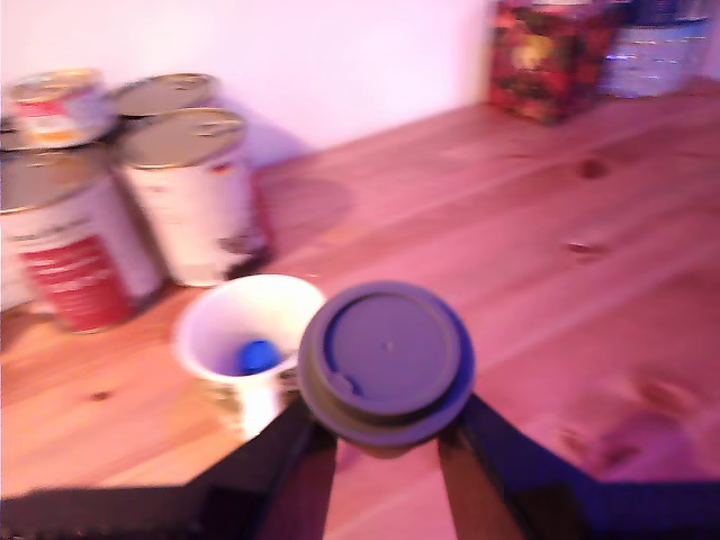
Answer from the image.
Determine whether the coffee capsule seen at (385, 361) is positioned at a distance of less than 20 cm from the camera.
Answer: yes
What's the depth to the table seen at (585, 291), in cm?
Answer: 41.1 cm
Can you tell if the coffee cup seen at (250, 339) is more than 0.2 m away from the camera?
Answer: yes
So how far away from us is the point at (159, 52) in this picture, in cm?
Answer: 51.8 cm
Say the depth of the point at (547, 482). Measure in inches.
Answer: 2.9 in
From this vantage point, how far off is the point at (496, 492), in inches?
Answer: 3.0 in
